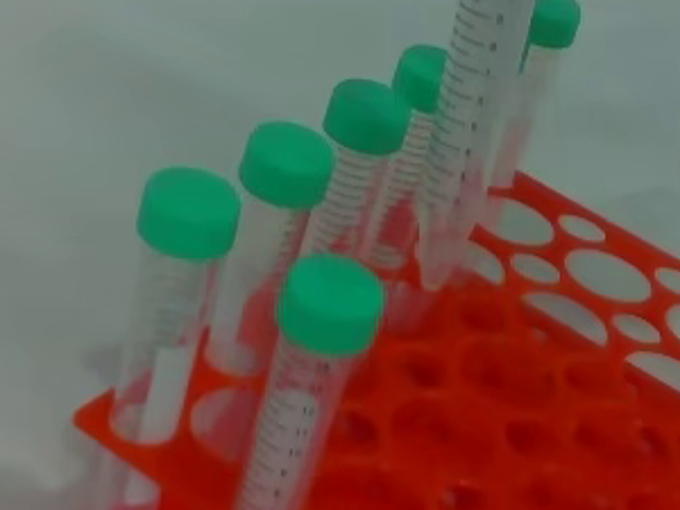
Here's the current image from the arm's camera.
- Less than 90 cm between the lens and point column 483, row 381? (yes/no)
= Yes.
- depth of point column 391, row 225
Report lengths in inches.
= 15.9
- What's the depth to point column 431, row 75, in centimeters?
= 37.5
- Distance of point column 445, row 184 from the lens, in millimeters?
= 372
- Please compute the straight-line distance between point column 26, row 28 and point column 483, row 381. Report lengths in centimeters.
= 27.9
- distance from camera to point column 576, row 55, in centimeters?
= 70.0
